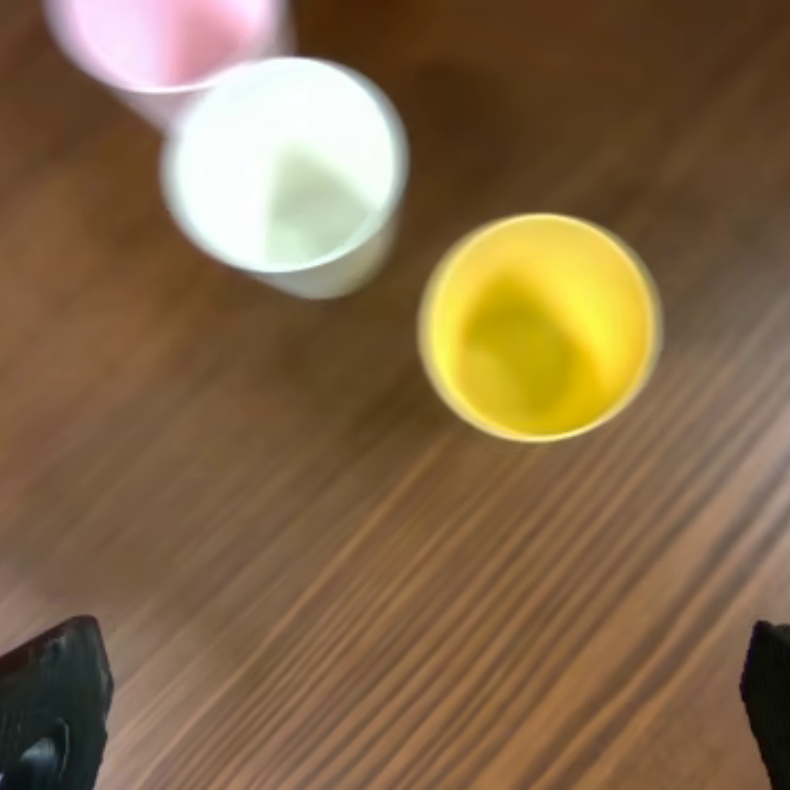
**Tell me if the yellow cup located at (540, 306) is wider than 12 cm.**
no

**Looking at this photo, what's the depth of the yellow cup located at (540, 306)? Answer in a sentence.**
The estimated depth of the yellow cup located at (540, 306) from the camera is 31.5 cm.

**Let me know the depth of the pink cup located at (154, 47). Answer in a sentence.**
The distance from the camera to the pink cup located at (154, 47) comes out to 30.2 cm.

